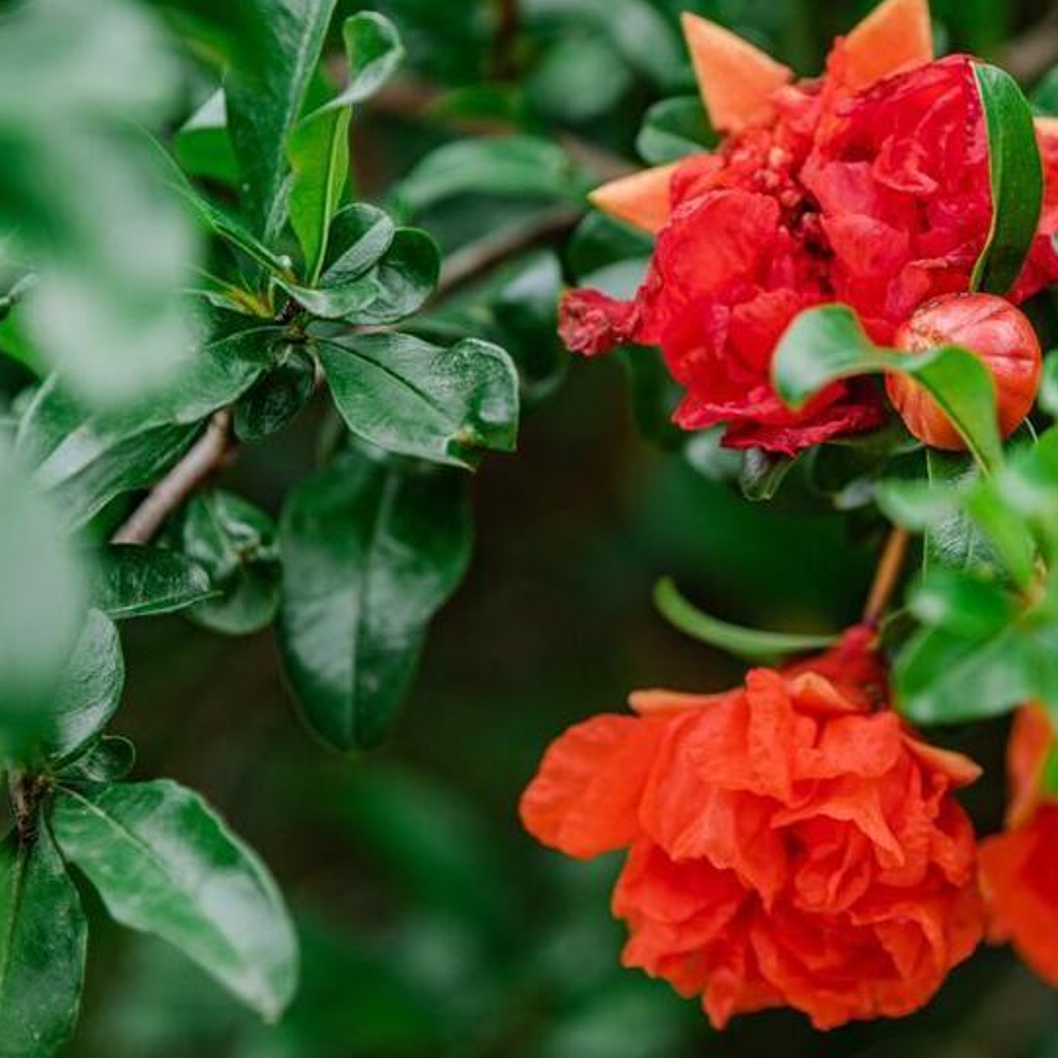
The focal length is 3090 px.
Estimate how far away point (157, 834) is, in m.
0.330
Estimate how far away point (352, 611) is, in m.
0.385
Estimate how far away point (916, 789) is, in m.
0.341
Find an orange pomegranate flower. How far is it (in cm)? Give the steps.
Pixel: (814, 221)
Edge pixels: (576, 352), (975, 98)
Size in pixels = √((975 - 576)² + (352 - 98)²) = 473 px
Real size ≈ 5.2 cm
Depth = focal length · real size / size in pixels = 3090 · 5.2 / 473 = 34.0 cm
